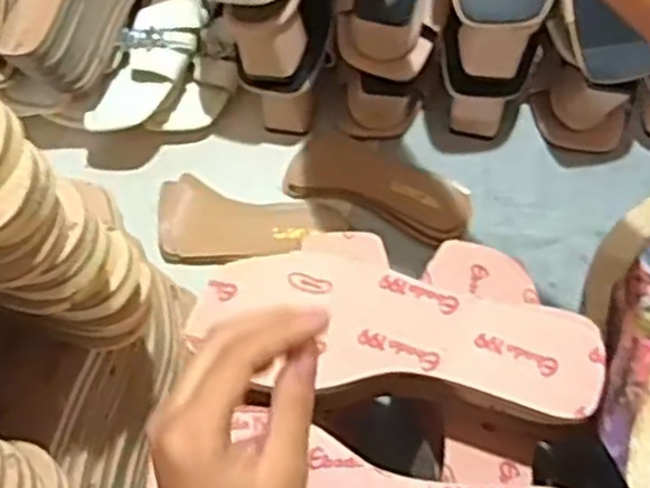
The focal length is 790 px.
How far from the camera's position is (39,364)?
46.6cm

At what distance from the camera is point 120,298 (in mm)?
400

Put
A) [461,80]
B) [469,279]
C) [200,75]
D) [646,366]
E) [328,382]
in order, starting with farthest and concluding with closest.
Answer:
1. [200,75]
2. [461,80]
3. [469,279]
4. [328,382]
5. [646,366]

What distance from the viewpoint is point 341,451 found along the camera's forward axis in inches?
17.14

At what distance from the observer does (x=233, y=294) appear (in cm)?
47.9

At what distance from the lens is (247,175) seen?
71.8 centimetres

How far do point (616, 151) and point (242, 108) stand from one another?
13.74 inches

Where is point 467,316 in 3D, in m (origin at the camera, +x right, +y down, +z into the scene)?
(0.083, 0.042, 0.462)

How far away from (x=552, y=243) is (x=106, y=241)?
40.9cm

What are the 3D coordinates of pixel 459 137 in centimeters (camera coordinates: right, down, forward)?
(12.5, -9.9, 73.4)

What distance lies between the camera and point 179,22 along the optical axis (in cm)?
70.6

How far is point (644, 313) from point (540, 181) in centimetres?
31.9

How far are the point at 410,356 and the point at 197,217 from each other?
306mm

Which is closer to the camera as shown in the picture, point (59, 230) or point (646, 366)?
point (59, 230)

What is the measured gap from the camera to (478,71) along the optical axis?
2.137ft

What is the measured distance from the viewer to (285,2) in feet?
2.024

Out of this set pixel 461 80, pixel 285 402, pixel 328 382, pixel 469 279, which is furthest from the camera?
pixel 461 80

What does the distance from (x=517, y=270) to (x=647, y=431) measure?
0.177 m

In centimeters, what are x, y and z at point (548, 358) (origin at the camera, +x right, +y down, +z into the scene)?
(12.8, 6.6, 44.9)

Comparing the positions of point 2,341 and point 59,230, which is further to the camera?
point 2,341

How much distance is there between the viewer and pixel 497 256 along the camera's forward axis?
1.809 feet

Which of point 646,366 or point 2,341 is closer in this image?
point 646,366

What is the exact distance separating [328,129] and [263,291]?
0.296 meters
